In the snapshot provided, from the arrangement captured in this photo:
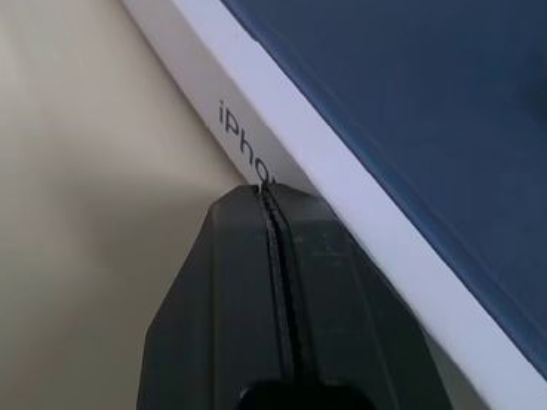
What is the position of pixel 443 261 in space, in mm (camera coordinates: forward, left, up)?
(83, -23, -7)

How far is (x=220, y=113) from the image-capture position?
0.101m

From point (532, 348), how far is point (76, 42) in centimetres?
10.5

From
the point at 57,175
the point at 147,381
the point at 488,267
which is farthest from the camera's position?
the point at 57,175

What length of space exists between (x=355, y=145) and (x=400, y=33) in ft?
0.086

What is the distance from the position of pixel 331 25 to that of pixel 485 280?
0.161ft

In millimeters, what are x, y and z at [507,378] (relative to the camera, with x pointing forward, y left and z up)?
(76, -28, -21)

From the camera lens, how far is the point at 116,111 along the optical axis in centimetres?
11.9

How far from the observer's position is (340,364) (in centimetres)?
6.1

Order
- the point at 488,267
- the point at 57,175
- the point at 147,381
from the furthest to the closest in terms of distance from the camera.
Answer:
the point at 57,175 → the point at 488,267 → the point at 147,381

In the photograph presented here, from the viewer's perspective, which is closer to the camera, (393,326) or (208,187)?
(393,326)

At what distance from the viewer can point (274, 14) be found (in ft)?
0.334

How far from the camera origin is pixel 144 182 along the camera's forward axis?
0.365 feet

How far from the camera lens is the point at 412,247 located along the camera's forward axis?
8.3cm

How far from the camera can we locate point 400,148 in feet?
0.298

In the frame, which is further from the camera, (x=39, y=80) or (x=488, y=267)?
(x=39, y=80)

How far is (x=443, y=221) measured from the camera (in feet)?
0.281

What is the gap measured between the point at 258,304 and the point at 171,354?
0.035 ft

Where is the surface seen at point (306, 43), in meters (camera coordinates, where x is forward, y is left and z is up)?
(0.099, -0.005, 0.028)

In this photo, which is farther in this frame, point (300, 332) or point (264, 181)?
point (264, 181)

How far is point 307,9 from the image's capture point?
0.103 metres

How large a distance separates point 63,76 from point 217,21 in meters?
0.041
